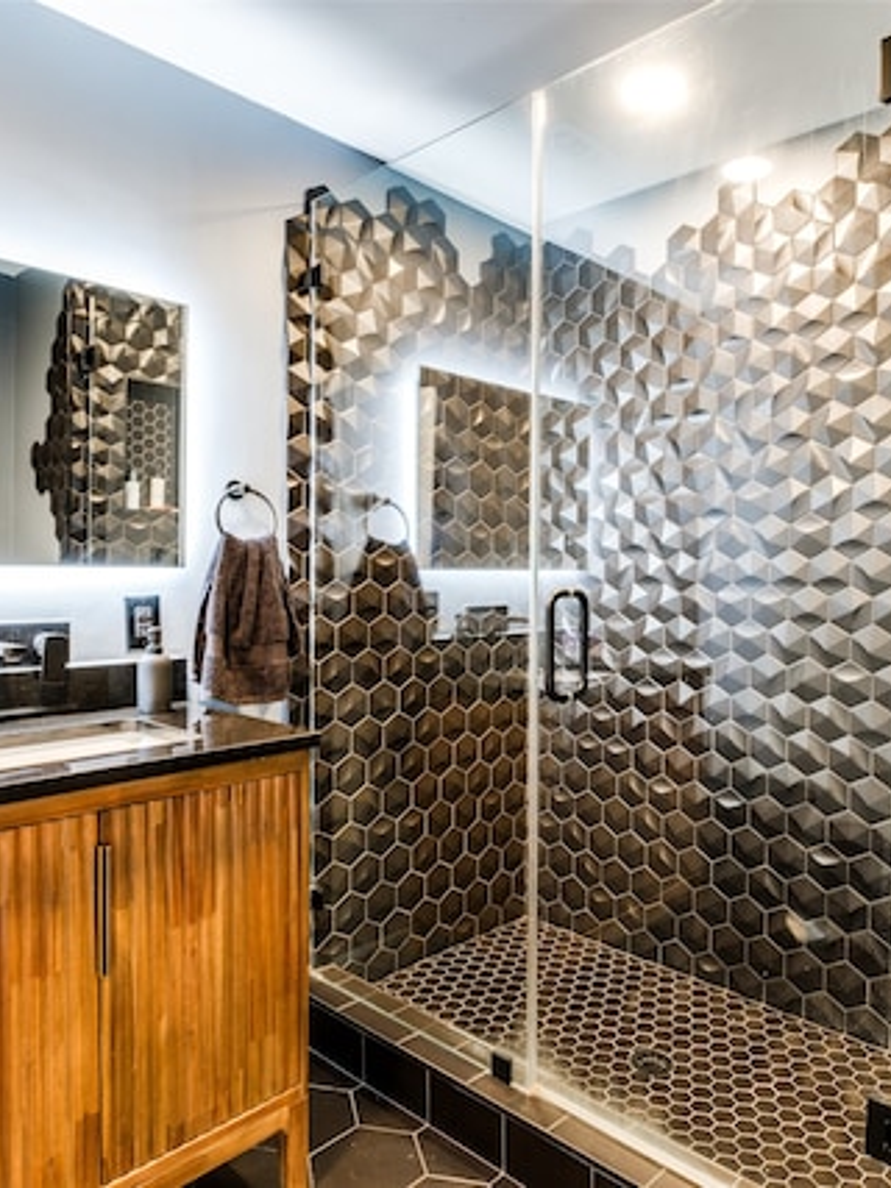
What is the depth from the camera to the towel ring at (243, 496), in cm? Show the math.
Edge pixels: (212, 511), (278, 511)
Actual size across the line of sight ≈ 17.9 cm
Size in pixels = 278 - 212 = 66 px
Focal length ≈ 860 px
Depth = focal length · actual size / size in pixels = 860 · 17.9 / 66 = 233.2 cm
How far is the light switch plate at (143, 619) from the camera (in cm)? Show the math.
Edge pixels: (140, 595), (143, 649)
Actual size across the line of sight ≈ 13.5 cm
Size in pixels = √((143 - 140)² + (649 - 595)²) = 54 px
Depth = focal length · actual size / size in pixels = 860 · 13.5 / 54 = 215.0 cm
